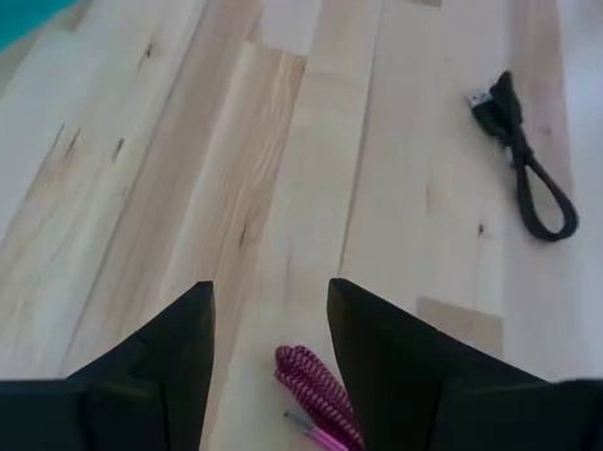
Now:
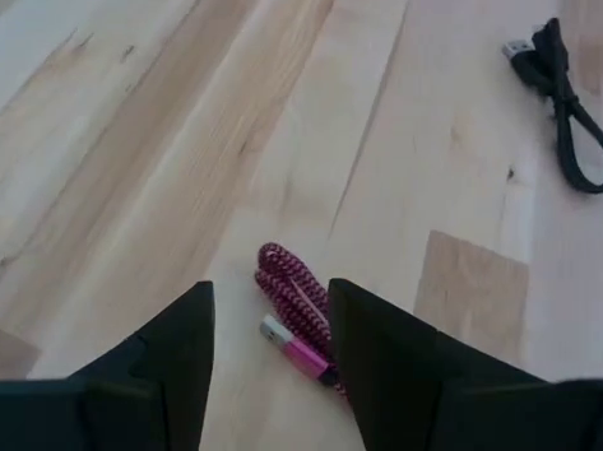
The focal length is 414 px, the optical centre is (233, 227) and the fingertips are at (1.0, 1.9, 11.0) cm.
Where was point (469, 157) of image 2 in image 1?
[444, 217]
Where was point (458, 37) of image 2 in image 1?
[423, 90]
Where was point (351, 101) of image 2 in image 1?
[334, 172]
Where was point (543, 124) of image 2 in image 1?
[504, 173]
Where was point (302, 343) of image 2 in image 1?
[324, 431]
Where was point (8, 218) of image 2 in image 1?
[38, 347]
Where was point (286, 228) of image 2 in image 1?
[292, 319]
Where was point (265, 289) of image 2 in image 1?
[286, 386]
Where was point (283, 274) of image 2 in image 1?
[302, 376]
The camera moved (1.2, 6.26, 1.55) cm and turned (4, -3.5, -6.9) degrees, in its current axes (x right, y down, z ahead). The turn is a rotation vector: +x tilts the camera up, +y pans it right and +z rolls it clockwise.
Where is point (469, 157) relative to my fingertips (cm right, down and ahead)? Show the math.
Match in image 1: (444, 217)
Lens distortion: small
With the camera's turn undone = (444, 217) rotated by (-4, 3.5, 6.9) degrees = (475, 274)
Disparity in y = 274 - 157 = 117 px
Pixels from centre = 274 - 227 = 47 px
Depth = (focal length * move down - pixels from centre * move ahead) / disparity = (414 * 6.26 - 47 * 1.55) / 117 = (2591.64 - 72.85) / 117 = 2518.79 / 117 = 21.5 cm
Right of the camera: about 12.4 cm
Down from the camera: about -3.7 cm
Offset = (right, down, depth) - fingertips = (12.4, -3.7, 21.5) - (1.0, 1.9, 11.0) = (11.4, -5.6, 10.5) cm
If I closed now, would that point be between the fingertips? no
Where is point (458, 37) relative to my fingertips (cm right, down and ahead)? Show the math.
Match in image 1: (423, 90)
Lens distortion: small
With the camera's turn undone = (423, 90) rotated by (-4, 3.5, 6.9) degrees = (464, 143)
Disparity in y = 143 - 37 = 106 px
Pixels from centre = 143 - 227 = -84 px
Depth = (focal length * move down - pixels from centre * move ahead) / disparity = (414 * 6.26 - (-84) * 1.55) / 106 = (2591.64 - (-130.2)) / 106 = 2721.84 / 106 = 25.7 cm
Right of the camera: about 14.1 cm
Down from the camera: about -11.9 cm
Offset = (right, down, depth) - fingertips = (14.1, -11.9, 25.7) - (1.0, 1.9, 11.0) = (13.1, -13.8, 14.7) cm
If I closed now, would that point be between the fingertips? no
